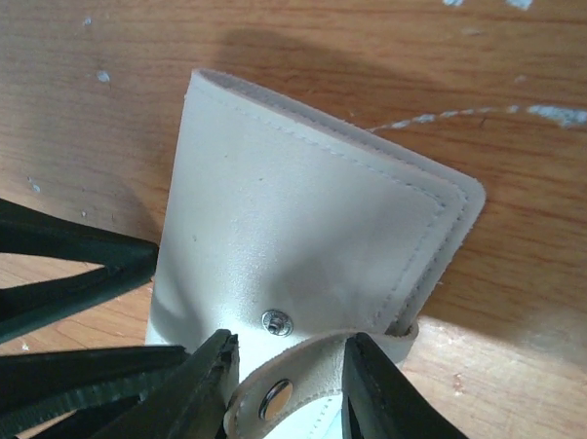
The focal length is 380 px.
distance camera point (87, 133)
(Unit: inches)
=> 5.7 in
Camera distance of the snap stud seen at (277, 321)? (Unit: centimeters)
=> 10.2 cm
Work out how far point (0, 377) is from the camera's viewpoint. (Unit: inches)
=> 3.1 in
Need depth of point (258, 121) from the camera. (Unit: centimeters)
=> 8.9 cm
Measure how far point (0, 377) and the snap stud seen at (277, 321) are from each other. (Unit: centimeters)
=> 6.2 cm
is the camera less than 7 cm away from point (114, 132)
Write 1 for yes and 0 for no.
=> 0
